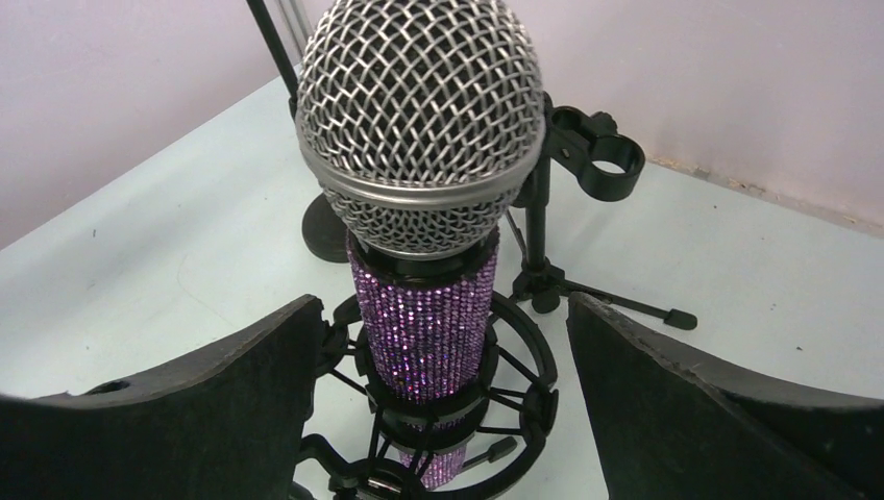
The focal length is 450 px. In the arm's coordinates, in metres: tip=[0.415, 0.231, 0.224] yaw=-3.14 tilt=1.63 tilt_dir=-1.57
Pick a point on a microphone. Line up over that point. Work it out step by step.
Microphone: pixel (421, 120)
Where the gripper would land: (444, 303)
Gap right in the picture ≈ 0.009 m, ignoring height (the point only appears left of the landing spot because of the viewpoint)
Gap up in the picture ≈ -0.015 m, ignoring height (the point only appears above the landing spot because of the viewpoint)
Picture right, in the arm's axes = (cos(yaw), sin(yaw)) = (cos(-3.14), sin(-3.14)) = (-1.000, -0.002)
Picture up, in the arm's axes = (-sin(yaw), cos(yaw)) = (0.002, -1.000)
Move = gap right × picture right + gap up × picture up = 0.009 × (-1.000, -0.002) + (-0.015) × (0.002, -1.000) = (-0.009, 0.015) m
Target = tip + move = (0.415, 0.231) + (-0.009, 0.015) = (0.406, 0.246) m
Length of the move = √((-0.009)² + 0.015²) = 0.017 m
Lined up already (within 0.02 m)? 0.017 < 0.02, so yes
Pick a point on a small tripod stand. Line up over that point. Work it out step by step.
Small tripod stand: pixel (584, 141)
Where the gripper would land: (444, 303)
Gap right in the picture ≈ 0.067 m
Gap up in the picture ≈ 0.102 m
Picture right, in the arm's axes = (cos(yaw), sin(yaw)) = (cos(-3.14), sin(-3.14)) = (-1.000, -0.002)
Picture up, in the arm's axes = (-sin(yaw), cos(yaw)) = (0.002, -1.000)
Move = gap right × picture right + gap up × picture up = 0.067 × (-1.000, -0.002) + 0.102 × (0.002, -1.000) = (-0.067, -0.102) m
Target = tip + move = (0.415, 0.231) + (-0.067, -0.102) = (0.348, 0.129) m
Length of the move = √((-0.067)² + (-0.102)²) = 0.122 m
Lined up already (within 0.02 m)? 0.122 ≥ 0.02, so no
